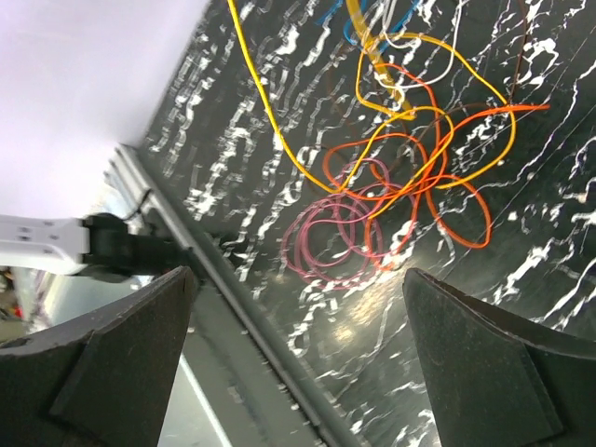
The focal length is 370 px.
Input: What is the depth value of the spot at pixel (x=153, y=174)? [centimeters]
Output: ~66.0 centimeters.
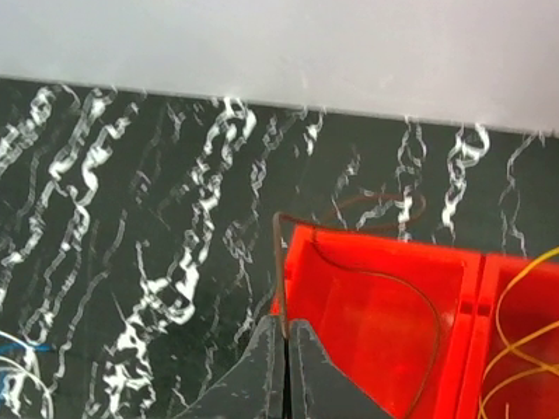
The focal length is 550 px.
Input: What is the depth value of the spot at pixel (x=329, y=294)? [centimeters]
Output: ~40.8 centimeters.
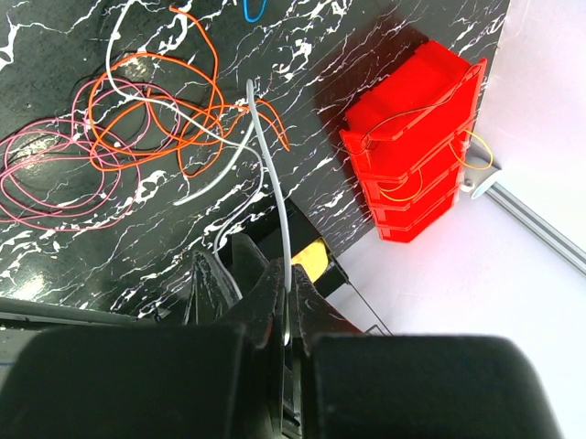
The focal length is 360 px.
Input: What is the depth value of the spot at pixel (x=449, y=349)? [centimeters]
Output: ~3.3 centimeters.
